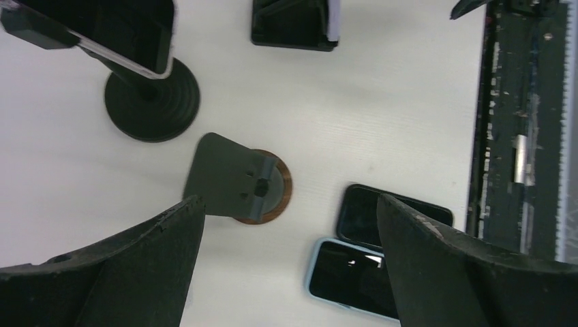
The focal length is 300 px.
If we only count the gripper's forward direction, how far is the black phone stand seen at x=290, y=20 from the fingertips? 31.3 centimetres
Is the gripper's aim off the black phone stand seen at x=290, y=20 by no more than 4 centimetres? No
